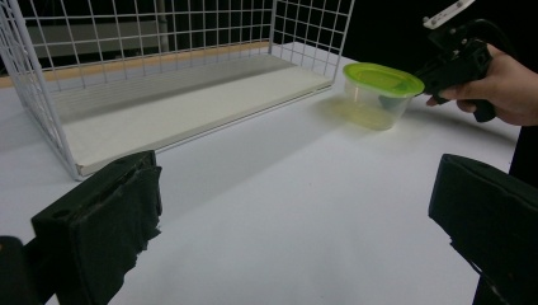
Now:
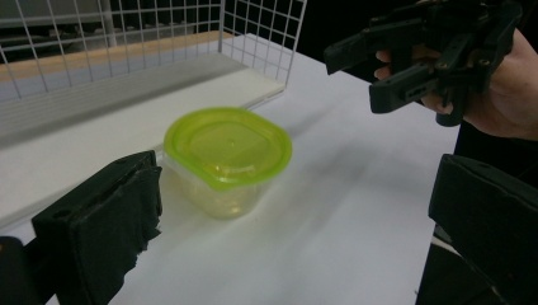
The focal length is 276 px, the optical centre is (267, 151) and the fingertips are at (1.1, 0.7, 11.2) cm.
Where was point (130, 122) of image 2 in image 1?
[194, 103]
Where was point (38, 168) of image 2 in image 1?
[122, 131]
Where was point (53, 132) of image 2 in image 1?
[133, 107]
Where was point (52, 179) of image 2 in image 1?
[133, 139]
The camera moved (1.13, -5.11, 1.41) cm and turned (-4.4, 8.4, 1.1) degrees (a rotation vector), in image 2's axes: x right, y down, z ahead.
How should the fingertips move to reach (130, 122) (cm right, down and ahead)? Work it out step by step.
In image 1: (194, 103)
Lens distortion: small
Corrected for the turn = (194, 103) rotated by (4.4, -8.4, -1.1) degrees = (146, 80)
Shift in y = 80 - 122 = -42 px
Pixels from centre = 80 - 151 = -71 px
Depth = (focal length * move down - pixels from centre * move ahead) / shift = (276 * (-5.11) - (-71) * 1.41) / (-42) = (-1410.36 - (-100.11)) / (-42) = -1310.25 / (-42) = 31.2 cm
Right of the camera: about -15.7 cm
Down from the camera: about -3.3 cm
From the fingertips = (right, down, depth) - fingertips = (-15.7, -3.3, 31.2) - (1.1, 0.7, 11.2) = (-16.8, -4.0, 20.0) cm
Between the fingers? no
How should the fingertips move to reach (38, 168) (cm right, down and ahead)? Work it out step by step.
In image 1: (122, 131)
Lens distortion: small
Corrected for the turn = (122, 131) rotated by (4.4, -8.4, -1.1) degrees = (63, 110)
Shift in y = 110 - 168 = -58 px
Pixels from centre = 110 - 151 = -41 px
Depth = (focal length * move down - pixels from centre * move ahead) / shift = (276 * (-5.11) - (-41) * 1.41) / (-58) = (-1410.36 - (-57.81)) / (-58) = -1352.55 / (-58) = 23.3 cm
Right of the camera: about -19.6 cm
Down from the camera: about 1.4 cm
From the fingertips = (right, down, depth) - fingertips = (-19.6, 1.4, 23.3) - (1.1, 0.7, 11.2) = (-20.7, 0.7, 12.1) cm
Between the fingers? no
